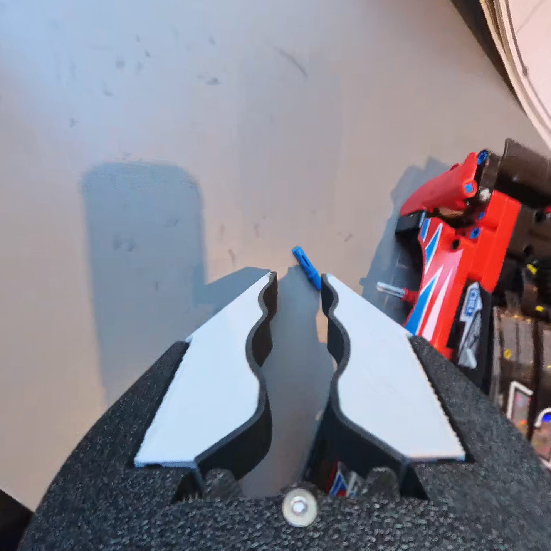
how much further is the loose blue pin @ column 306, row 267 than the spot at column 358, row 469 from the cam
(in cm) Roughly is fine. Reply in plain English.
Behind the spot at column 358, row 469, at a greater camera distance, sits the loose blue pin @ column 306, row 267, by 9cm.
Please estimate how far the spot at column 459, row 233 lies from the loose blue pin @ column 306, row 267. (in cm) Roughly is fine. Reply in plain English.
The spot at column 459, row 233 and the loose blue pin @ column 306, row 267 sit about 7cm from each other.
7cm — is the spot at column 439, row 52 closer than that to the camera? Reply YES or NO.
NO
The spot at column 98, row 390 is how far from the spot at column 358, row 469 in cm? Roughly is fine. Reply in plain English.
The real-world distance between the spot at column 358, row 469 and the spot at column 98, row 390 is approximately 13cm.
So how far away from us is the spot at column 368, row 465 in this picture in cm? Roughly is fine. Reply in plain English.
In this image, the depth of the spot at column 368, row 465 is roughly 6cm.
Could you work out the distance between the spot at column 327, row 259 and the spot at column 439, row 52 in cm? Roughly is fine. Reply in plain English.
Straight-line distance, the spot at column 327, row 259 to the spot at column 439, row 52: 13cm.
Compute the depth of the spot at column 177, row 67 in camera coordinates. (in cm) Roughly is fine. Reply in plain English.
From the lens, the spot at column 177, row 67 is about 16cm away.
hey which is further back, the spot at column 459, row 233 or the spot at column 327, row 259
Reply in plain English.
Depth comparison of the spot at column 459, row 233 and the spot at column 327, row 259: the farther is the spot at column 327, row 259.
